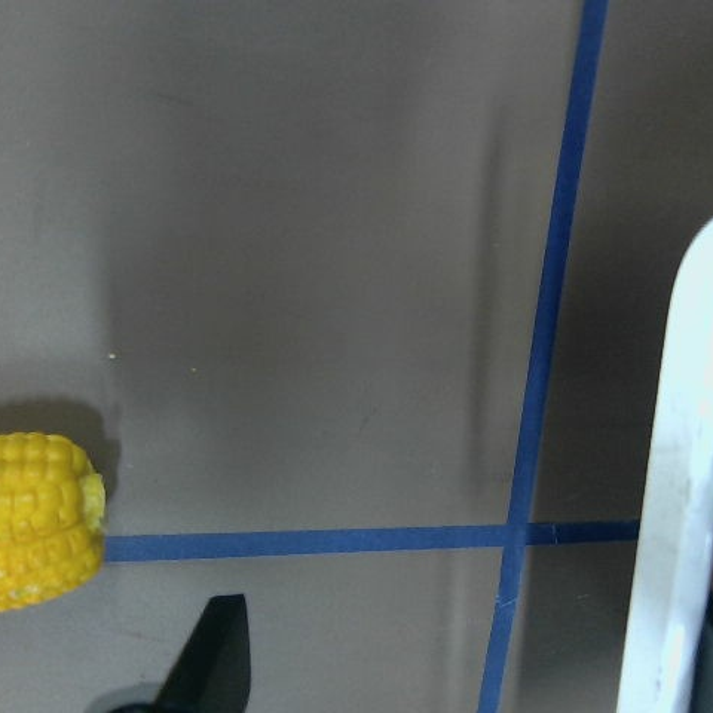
Do the fingers need to come up or go down in the wrist cam's view to aim at the white metal handle? Answer: Up.
how far sideways is the white metal handle from the tool tip
Report lengths in cm. Answer: Right by 3.9 cm.
